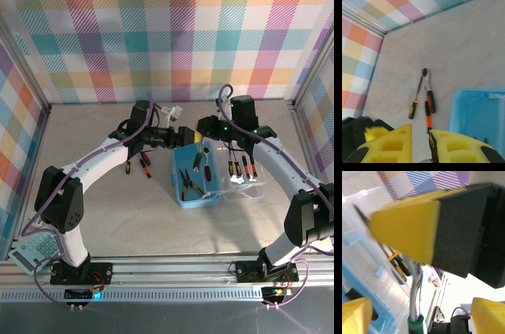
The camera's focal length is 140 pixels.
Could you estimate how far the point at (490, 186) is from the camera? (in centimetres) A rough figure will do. Approx. 8 centimeters.
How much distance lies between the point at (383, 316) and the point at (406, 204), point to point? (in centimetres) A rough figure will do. Approx. 24 centimeters.
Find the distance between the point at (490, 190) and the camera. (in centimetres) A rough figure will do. Approx. 8 centimeters.
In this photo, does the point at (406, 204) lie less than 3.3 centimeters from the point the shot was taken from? No.
